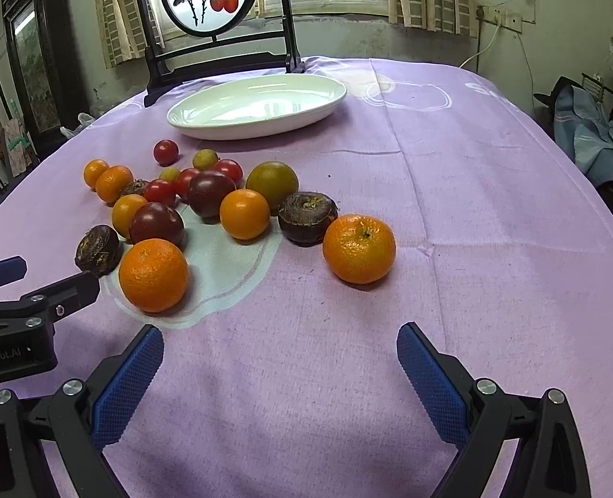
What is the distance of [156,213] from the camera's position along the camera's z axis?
7.09 inches

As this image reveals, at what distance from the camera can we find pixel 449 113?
0.345m

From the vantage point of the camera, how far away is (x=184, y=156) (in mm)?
310

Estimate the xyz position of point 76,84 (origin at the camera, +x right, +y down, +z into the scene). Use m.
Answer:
(-1.277, -0.941, 1.041)

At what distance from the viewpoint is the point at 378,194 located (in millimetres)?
233

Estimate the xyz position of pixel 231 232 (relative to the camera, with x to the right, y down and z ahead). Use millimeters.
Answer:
(-52, -11, 195)

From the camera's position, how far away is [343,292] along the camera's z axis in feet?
0.549

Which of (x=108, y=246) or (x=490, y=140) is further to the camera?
(x=490, y=140)

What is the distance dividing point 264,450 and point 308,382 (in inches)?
1.58

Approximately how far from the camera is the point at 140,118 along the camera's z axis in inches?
17.51

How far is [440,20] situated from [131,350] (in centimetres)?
113.4

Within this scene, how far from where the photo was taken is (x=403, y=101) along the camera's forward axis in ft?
1.247

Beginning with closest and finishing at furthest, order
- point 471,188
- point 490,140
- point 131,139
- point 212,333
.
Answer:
1. point 212,333
2. point 471,188
3. point 490,140
4. point 131,139

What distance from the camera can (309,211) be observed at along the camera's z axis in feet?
0.633

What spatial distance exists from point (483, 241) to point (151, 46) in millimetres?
748

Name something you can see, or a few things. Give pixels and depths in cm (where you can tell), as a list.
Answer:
- plaster wall (373, 37): 90.4 cm
- dark wooden cabinet (38, 42)
- wall socket (501, 17)

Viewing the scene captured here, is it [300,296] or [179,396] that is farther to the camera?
[300,296]

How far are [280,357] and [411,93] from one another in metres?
0.442
